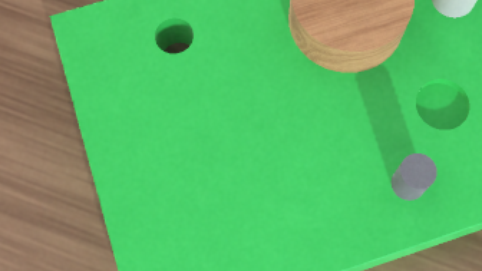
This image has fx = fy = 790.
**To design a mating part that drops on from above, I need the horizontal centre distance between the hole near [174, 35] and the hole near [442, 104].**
4 in

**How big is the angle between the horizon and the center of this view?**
73 degrees

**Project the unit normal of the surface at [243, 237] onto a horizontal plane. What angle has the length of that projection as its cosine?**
90 degrees

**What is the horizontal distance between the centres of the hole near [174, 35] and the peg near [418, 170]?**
4 in

